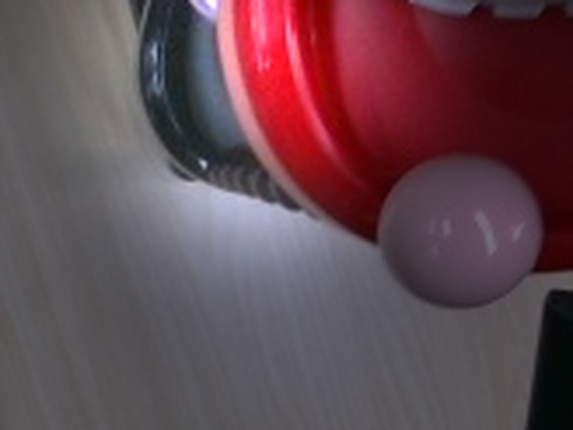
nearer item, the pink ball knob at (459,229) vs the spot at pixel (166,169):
pink ball knob at (459,229)
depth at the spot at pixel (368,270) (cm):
52.3
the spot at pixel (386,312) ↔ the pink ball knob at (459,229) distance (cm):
38.4
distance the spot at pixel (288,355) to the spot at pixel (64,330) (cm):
15.0
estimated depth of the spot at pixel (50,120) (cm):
45.6
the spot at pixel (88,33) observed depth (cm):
45.7
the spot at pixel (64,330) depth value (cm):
47.0
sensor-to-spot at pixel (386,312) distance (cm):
53.0
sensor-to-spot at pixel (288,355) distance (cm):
51.3
